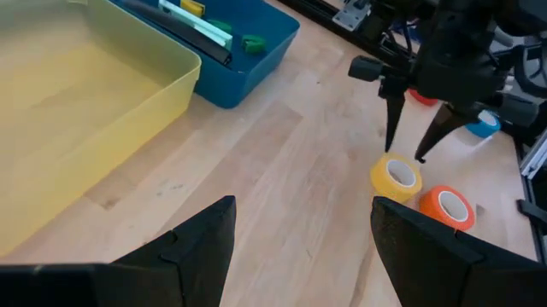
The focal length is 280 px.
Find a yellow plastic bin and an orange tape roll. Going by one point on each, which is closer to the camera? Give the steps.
Yellow plastic bin: pixel (99, 76), depth: about 32.7 cm
Orange tape roll: pixel (443, 203), depth: about 36.2 cm
Compare the depths: 32.7 < 36.2
Closer: yellow plastic bin
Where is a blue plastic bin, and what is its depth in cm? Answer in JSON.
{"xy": [226, 82], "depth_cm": 32.3}
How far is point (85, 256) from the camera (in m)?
0.219
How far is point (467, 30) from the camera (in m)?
0.241
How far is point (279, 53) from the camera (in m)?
0.403
